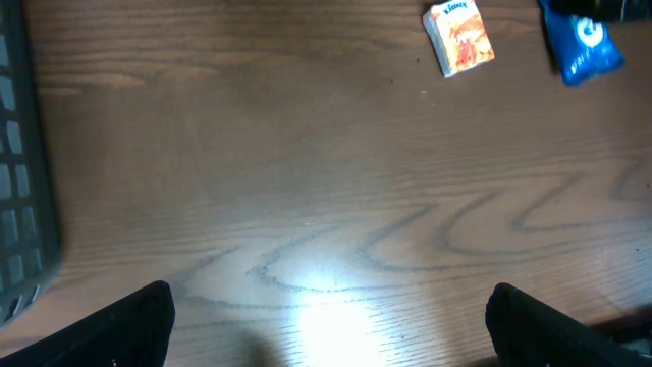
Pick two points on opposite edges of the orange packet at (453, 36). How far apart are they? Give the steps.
Actual size ≈ 5.4 cm
Edges: (433, 44), (483, 25)
Size in pixels = sqrt((483 - 433)^2 + (44 - 25)^2) = 53 px
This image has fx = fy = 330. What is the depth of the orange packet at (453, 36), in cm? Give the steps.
Depth = focal length * actual size / size in pixels = 330 * 5.4 / 53 = 33.6 cm
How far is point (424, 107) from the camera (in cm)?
37.1
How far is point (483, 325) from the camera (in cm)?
38.9
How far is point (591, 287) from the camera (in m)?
0.406
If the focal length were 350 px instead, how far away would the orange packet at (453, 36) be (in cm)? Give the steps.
Depth = focal length * actual size / size in pixels = 350 * 5.4 / 53 = 35.7 cm
